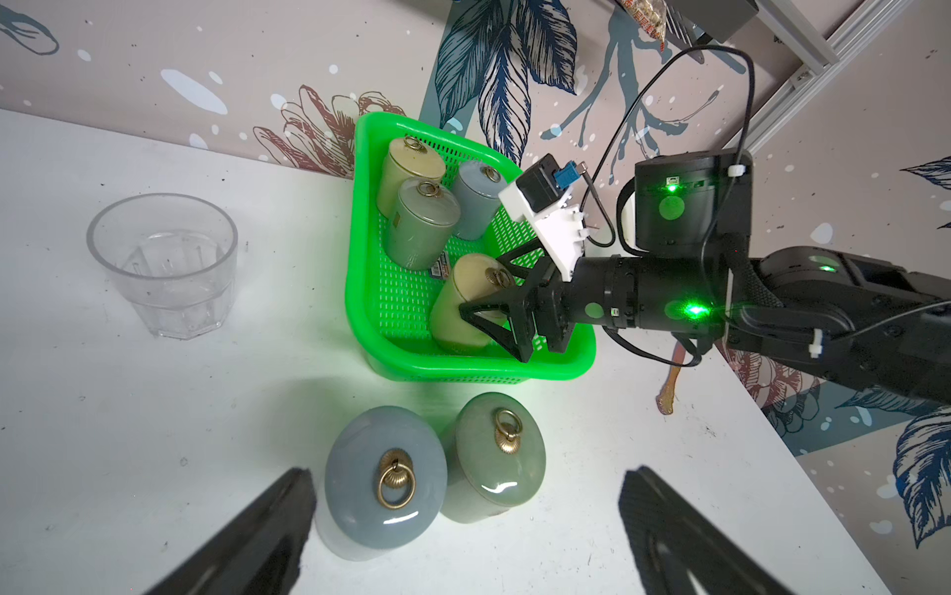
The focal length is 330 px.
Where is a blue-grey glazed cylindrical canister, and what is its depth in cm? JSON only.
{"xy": [381, 494], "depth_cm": 19.7}
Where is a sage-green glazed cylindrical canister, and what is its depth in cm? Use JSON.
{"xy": [493, 443], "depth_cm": 24.9}
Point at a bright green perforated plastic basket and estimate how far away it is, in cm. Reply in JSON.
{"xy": [391, 294], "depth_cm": 40.7}
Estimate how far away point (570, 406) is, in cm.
42.5
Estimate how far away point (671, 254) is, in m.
0.23
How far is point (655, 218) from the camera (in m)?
0.23
